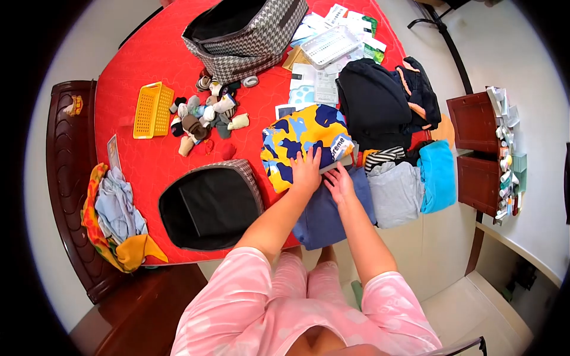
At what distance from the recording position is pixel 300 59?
62.8 cm

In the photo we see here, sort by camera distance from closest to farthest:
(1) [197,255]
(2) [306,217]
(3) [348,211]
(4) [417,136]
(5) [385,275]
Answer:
(5) [385,275], (3) [348,211], (2) [306,217], (4) [417,136], (1) [197,255]

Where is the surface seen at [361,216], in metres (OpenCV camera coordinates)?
(0.150, 0.083, 0.440)

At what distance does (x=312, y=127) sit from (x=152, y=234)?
114.2cm

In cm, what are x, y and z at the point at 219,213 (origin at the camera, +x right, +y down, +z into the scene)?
(-37.3, 13.6, 76.5)

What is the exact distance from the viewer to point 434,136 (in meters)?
0.78

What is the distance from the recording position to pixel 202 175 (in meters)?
0.75

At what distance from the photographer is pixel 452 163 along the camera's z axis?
57.4 cm

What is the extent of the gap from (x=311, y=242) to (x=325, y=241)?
50 mm

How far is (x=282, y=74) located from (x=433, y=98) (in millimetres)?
619

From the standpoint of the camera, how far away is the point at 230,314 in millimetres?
190

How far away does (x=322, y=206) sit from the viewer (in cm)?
60.2

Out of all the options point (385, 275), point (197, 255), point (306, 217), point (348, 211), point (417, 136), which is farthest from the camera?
point (197, 255)

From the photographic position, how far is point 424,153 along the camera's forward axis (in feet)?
2.01

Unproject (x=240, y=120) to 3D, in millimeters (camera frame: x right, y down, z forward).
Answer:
(-243, -254, 665)

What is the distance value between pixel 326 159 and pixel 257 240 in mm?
329

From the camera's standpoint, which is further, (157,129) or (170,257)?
(170,257)

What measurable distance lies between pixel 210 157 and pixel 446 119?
4.343 ft

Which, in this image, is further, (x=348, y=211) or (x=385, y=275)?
(x=348, y=211)

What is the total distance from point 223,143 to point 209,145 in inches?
2.61

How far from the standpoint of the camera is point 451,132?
31.83 inches

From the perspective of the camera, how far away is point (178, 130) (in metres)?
0.68

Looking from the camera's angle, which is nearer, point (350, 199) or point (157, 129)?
point (350, 199)
